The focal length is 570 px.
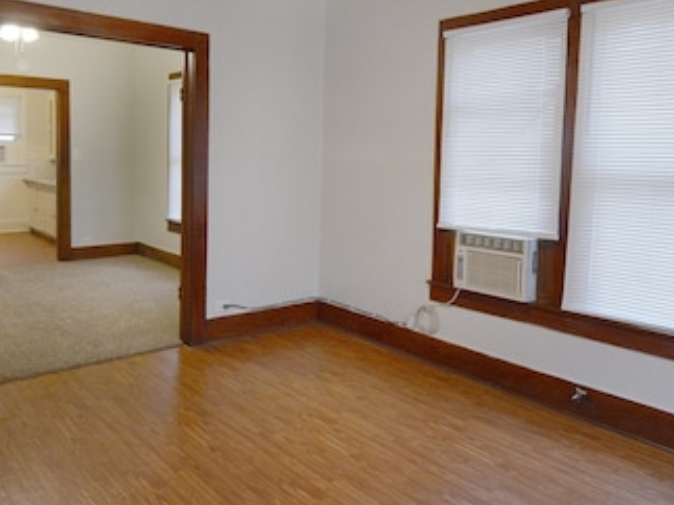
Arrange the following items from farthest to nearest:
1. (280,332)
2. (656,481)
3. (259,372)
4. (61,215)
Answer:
(61,215) → (280,332) → (259,372) → (656,481)

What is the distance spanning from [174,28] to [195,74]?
13.1 inches

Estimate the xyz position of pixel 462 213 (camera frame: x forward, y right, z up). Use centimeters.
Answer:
(368, 80, 27)

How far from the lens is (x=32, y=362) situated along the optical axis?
3697 millimetres

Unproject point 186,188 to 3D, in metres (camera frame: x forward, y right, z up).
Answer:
(4.00, -1.07, 0.47)

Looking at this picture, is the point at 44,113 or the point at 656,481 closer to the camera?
the point at 656,481

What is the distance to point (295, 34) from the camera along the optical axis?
4.31 m

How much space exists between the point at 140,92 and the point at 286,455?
565cm

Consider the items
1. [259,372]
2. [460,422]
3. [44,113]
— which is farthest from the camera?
[44,113]

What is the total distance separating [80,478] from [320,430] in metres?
1.10

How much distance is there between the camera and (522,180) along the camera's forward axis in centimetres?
334

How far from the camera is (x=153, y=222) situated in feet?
22.7

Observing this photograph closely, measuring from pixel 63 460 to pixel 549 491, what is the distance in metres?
2.10

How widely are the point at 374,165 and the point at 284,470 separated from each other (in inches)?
91.6

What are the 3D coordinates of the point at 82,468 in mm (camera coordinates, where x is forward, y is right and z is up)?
(2565, -1101, -913)

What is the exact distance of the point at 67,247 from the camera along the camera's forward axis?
6.74 metres

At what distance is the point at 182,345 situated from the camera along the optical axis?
413 cm

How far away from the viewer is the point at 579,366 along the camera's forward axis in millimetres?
3199

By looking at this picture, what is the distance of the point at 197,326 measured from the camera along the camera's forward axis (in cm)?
410

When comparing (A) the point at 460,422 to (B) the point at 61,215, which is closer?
(A) the point at 460,422

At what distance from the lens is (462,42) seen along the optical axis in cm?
352

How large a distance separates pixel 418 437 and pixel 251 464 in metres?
0.84

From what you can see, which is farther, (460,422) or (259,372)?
(259,372)
